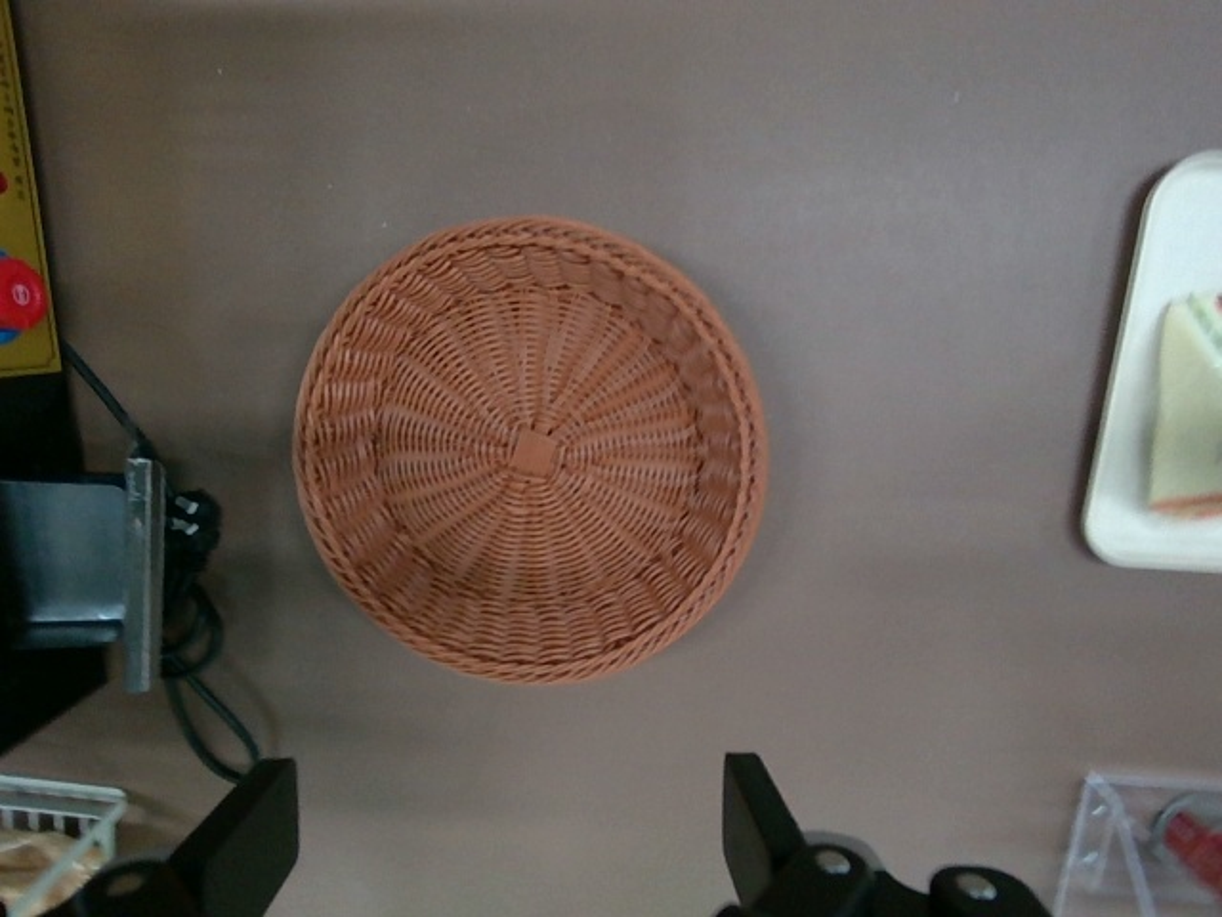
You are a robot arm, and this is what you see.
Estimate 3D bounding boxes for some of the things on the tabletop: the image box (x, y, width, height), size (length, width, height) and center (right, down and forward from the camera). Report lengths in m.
brown wicker basket: [294, 218, 474, 464], [0.281, 0.281, 0.058], [-0.049, -0.001, 0.482] m

